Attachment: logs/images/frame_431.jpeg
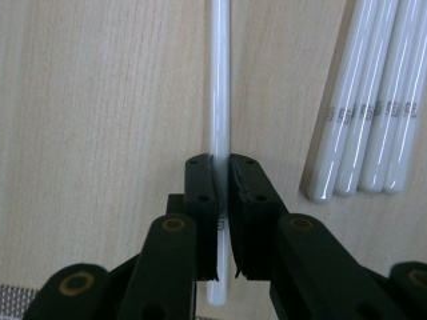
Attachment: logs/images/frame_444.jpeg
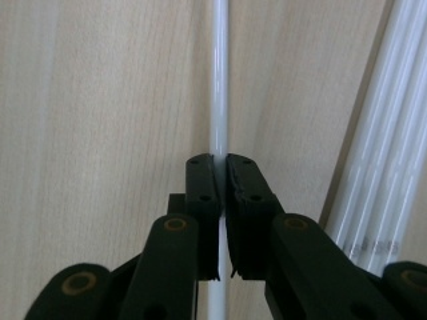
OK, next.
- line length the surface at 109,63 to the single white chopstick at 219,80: 1.7 inches
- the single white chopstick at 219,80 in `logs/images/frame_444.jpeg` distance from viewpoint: 4.4 inches
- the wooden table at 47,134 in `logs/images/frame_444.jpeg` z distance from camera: 4.2 inches
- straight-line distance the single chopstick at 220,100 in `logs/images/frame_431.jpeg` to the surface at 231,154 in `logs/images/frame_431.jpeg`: 0.8 inches
